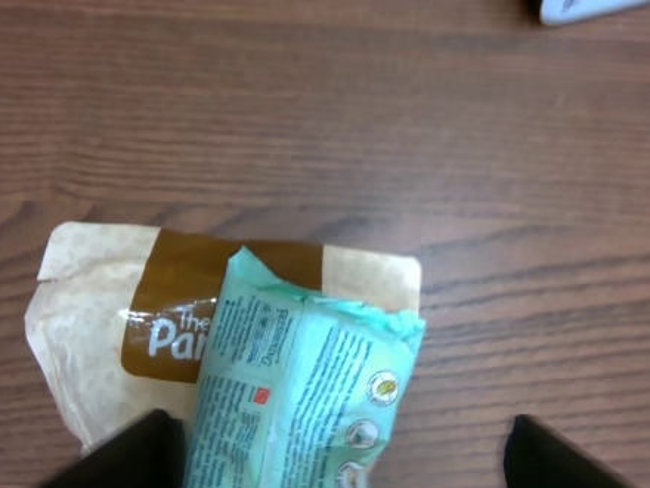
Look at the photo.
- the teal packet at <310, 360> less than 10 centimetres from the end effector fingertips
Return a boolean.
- true
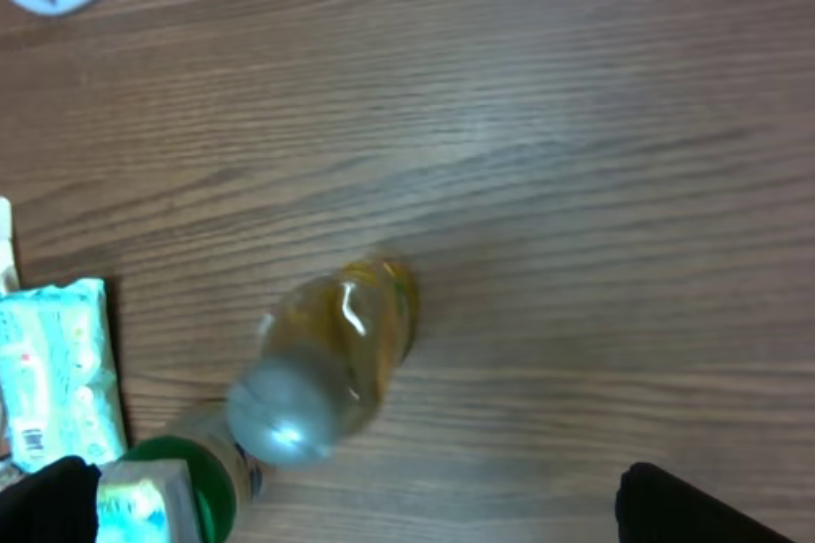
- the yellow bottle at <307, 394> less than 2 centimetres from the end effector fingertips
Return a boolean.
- false
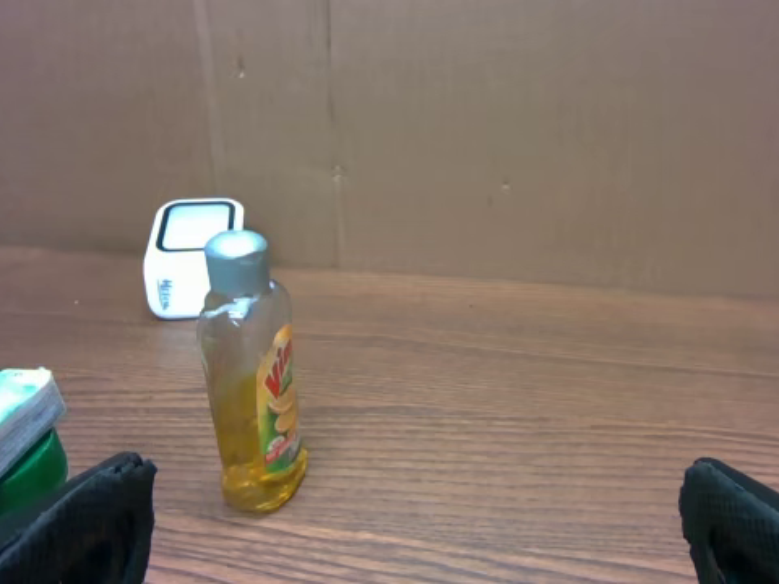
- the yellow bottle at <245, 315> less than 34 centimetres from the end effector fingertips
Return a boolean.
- true
